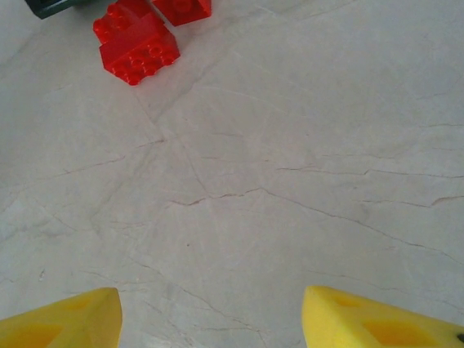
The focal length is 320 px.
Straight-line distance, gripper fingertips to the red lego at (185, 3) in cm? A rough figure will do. 21 centimeters
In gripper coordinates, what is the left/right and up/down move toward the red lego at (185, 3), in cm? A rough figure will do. 2 centimeters to the left and 9 centimeters up
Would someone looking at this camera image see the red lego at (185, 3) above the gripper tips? yes
